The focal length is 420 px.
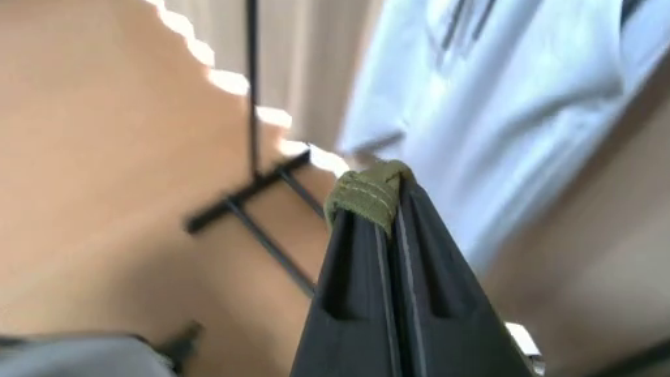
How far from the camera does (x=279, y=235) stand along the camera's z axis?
1012mm

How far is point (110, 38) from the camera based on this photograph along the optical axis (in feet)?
4.590

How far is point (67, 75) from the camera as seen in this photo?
1289mm

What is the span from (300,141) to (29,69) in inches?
34.06

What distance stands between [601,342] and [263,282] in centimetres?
66.4

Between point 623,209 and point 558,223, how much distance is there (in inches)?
4.61

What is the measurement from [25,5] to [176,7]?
717 millimetres

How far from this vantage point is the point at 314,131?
107.0cm

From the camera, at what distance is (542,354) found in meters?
0.829

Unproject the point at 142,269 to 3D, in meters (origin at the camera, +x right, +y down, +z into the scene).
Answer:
(-0.423, 0.179, 0.938)

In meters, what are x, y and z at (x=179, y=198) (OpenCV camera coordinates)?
(-0.383, 0.026, 1.055)

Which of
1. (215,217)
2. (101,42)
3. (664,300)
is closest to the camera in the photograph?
(664,300)

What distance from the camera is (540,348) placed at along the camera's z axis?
2.726 feet

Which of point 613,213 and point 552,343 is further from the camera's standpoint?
point 552,343

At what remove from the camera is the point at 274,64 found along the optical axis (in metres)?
0.962

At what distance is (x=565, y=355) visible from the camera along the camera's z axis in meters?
0.774

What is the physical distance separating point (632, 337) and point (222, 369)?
2.383 feet

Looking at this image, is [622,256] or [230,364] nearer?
[622,256]

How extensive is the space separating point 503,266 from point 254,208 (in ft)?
1.941

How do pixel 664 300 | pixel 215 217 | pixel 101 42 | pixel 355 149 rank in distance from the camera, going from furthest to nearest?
pixel 101 42 → pixel 215 217 → pixel 355 149 → pixel 664 300

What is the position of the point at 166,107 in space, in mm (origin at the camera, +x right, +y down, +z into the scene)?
(-482, -231, 1235)

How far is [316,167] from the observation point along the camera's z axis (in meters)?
1.140

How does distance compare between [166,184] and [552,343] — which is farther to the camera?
[166,184]
